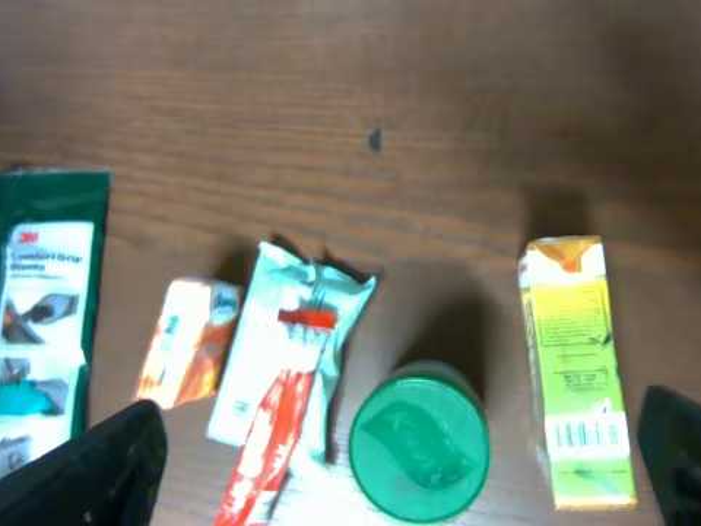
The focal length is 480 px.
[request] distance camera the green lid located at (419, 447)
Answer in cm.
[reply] 21.1 cm from the camera.
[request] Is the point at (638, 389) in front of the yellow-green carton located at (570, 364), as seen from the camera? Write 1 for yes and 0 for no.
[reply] 0
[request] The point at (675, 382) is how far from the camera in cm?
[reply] I'd say 26.3 cm.
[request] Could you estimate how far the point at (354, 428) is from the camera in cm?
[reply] The depth is 21.8 cm.
